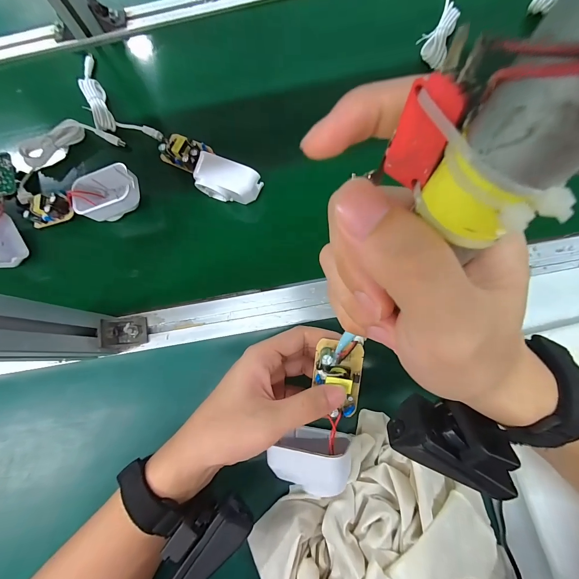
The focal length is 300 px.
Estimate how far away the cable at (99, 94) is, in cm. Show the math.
Opposite edges: (85, 56), (162, 141)
Actual size ≈ 14.5 cm
Size in the image = sqrt((162 - 85)^2 + (141 - 56)^2) = 115 px
Depth = focal length * actual size / size in the image = 300 * 14.5 / 115 = 37.8 cm
